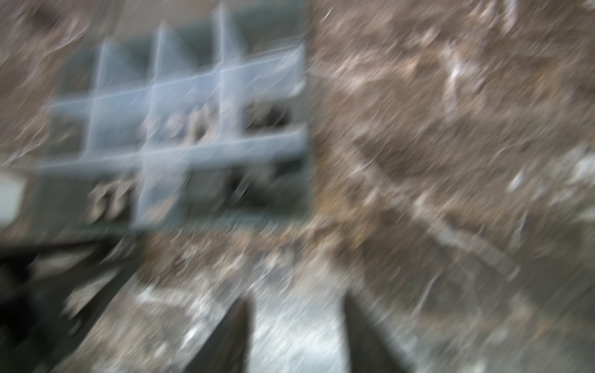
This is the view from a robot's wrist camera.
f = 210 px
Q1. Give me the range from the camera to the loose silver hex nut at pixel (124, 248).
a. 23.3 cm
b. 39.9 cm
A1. a

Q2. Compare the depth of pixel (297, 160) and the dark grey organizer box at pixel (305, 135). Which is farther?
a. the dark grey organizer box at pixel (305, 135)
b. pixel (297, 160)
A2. b

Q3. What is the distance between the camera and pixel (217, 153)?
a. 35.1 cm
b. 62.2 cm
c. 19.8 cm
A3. c

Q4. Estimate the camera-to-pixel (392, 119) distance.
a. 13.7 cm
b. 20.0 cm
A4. b

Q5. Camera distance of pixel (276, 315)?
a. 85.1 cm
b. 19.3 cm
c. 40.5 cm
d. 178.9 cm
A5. b

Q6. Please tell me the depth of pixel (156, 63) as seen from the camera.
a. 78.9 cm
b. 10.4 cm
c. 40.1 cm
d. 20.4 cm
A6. d

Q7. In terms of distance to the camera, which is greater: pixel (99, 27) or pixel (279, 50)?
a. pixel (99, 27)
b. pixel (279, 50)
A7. a

